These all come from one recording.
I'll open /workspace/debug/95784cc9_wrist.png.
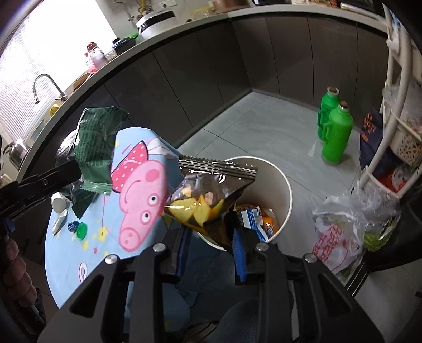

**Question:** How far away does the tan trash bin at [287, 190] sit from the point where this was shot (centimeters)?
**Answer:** approximately 27.5 centimeters

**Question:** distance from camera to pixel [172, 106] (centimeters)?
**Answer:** approximately 99.7 centimeters

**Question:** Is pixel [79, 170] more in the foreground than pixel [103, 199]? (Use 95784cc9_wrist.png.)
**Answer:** yes

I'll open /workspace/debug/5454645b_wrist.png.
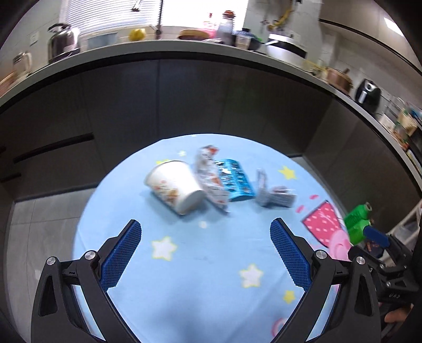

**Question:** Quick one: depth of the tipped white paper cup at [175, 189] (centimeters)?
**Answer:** approximately 23.3 centimeters

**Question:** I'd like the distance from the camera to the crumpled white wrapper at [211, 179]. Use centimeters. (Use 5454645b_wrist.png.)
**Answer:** approximately 26.5 centimeters

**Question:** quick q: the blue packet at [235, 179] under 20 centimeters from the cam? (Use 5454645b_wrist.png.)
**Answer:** no

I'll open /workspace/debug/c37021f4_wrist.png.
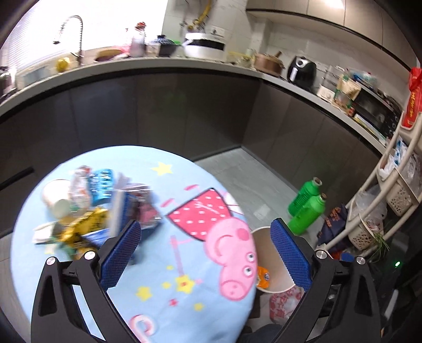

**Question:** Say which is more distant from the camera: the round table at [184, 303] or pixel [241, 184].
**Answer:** pixel [241, 184]

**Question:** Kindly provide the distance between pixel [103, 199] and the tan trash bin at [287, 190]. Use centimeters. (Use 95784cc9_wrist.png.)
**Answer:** approximately 36.2 centimeters

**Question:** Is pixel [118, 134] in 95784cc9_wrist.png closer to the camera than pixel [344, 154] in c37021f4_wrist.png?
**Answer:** yes

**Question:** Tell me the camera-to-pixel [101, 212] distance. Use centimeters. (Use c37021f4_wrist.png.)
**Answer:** approximately 21.9 centimeters

